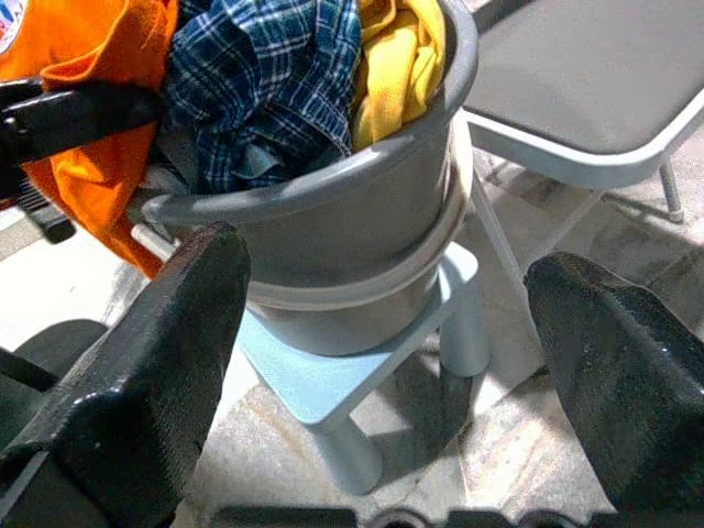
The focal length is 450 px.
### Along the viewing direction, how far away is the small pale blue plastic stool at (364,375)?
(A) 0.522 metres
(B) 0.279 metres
A

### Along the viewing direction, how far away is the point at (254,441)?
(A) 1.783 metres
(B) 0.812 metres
B

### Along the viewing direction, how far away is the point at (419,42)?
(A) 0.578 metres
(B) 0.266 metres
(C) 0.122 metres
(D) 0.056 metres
B

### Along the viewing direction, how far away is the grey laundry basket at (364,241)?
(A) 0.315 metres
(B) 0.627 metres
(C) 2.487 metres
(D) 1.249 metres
A

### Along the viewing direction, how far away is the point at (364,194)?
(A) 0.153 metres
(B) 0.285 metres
B

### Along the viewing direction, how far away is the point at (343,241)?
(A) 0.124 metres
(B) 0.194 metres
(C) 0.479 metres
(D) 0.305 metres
D

